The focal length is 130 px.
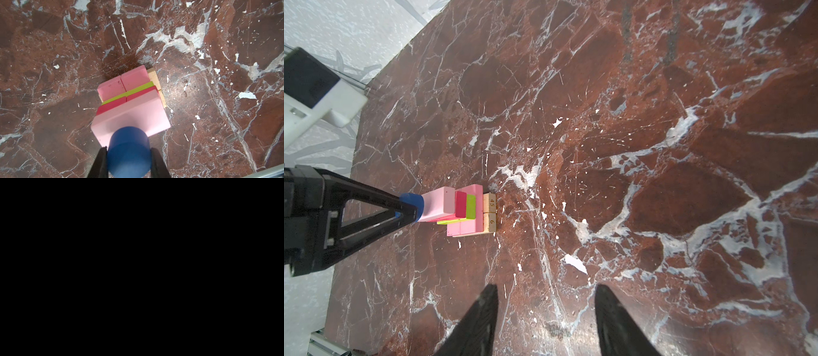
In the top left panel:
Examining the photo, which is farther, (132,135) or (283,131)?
(283,131)

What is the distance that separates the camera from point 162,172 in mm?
75

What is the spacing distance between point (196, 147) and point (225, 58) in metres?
0.134

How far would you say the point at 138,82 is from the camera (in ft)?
0.483

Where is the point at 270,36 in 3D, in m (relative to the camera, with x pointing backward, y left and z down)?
(-0.175, -0.159, -0.061)

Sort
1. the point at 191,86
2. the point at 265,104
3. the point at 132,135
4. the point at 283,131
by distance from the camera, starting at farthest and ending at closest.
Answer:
1. the point at 283,131
2. the point at 265,104
3. the point at 191,86
4. the point at 132,135

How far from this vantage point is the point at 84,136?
0.658 feet

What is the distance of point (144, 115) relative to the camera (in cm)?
10.9

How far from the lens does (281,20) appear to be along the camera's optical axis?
16.9 centimetres

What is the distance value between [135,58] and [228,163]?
0.765 ft

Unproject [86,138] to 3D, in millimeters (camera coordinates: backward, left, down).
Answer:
(-203, 84, 69)

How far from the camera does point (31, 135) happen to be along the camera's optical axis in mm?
191

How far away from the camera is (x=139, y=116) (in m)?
0.109

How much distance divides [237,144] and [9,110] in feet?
1.124

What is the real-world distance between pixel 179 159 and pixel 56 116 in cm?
20.2

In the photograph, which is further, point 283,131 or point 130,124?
point 283,131

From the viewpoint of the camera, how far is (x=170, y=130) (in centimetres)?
21.2

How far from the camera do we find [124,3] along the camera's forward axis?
0.474ft

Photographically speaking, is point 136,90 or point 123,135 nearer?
point 123,135

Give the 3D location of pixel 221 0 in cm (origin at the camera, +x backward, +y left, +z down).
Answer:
(-15.4, -9.0, -9.5)

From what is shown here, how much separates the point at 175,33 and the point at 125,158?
0.137 metres

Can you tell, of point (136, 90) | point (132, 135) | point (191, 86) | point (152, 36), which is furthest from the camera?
point (191, 86)

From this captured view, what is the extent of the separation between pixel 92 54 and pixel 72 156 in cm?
15.5
